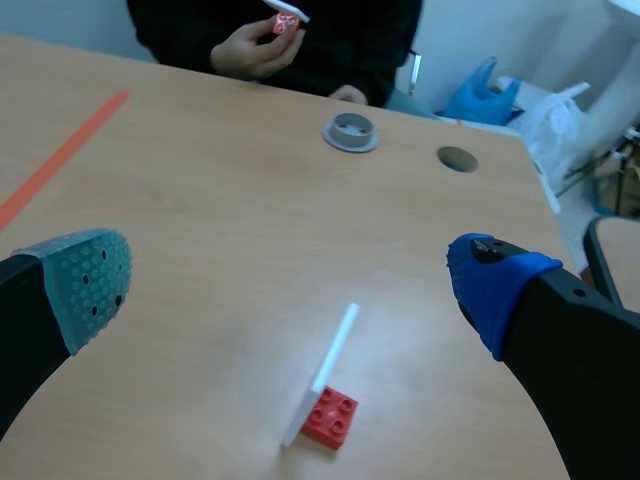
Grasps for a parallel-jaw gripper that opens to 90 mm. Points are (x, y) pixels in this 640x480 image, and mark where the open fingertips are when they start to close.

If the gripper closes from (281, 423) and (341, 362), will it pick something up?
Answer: Yes

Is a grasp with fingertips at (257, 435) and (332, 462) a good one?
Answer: No

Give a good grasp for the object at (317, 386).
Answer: [[291, 384], [334, 403]]

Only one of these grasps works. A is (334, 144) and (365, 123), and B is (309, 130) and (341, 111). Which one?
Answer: A

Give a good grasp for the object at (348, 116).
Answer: [[320, 126], [378, 140]]

